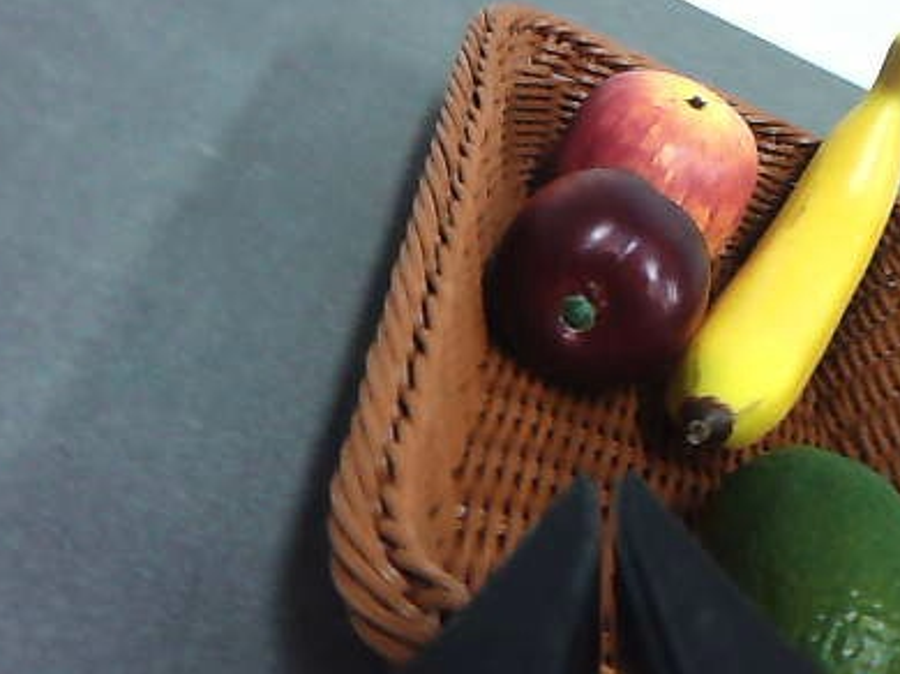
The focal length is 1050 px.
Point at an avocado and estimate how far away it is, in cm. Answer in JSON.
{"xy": [843, 578], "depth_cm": 23.4}
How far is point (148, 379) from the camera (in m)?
0.26
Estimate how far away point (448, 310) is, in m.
0.24
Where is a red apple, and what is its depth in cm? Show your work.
Pixel: (665, 146)
Endpoints: (585, 106), (750, 193)
Size in pixels = sqrt((750 - 585)^2 + (193 - 106)^2) = 187 px
Physical size: about 6.4 cm
Depth = focal length * physical size / size in pixels = 1050 * 6.4 / 187 = 35.9 cm
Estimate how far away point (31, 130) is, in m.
0.31
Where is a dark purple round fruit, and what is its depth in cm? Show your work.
Pixel: (596, 280)
Endpoints: (544, 377), (654, 188)
Size in pixels = sqrt((654 - 544)^2 + (377 - 188)^2) = 219 px
Physical size: about 6.5 cm
Depth = focal length * physical size / size in pixels = 1050 * 6.5 / 219 = 31.2 cm
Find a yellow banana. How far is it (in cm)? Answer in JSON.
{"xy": [804, 266], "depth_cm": 35.3}
